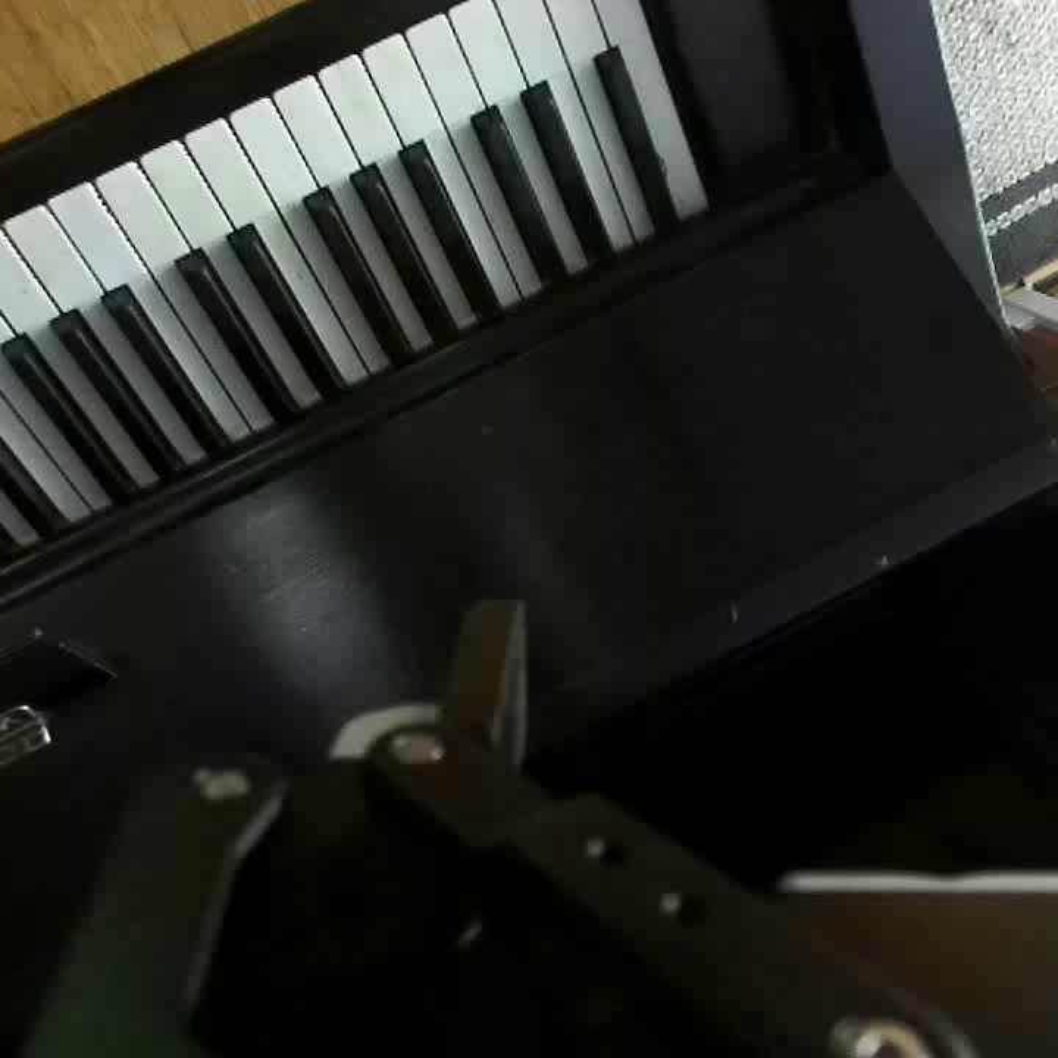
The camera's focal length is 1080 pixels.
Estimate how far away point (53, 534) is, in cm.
57.5
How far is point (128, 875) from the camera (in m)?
0.096
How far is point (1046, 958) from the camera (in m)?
0.088
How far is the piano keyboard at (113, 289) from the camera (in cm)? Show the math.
True size ≈ 15.0 cm
Edges: (66, 191), (199, 469)
Size in the image = √((199 − 66)² + (469 − 191)²) = 308 px
Depth = focal length × true size / size in the image = 1080 × 15.0 / 308 = 52.6 cm
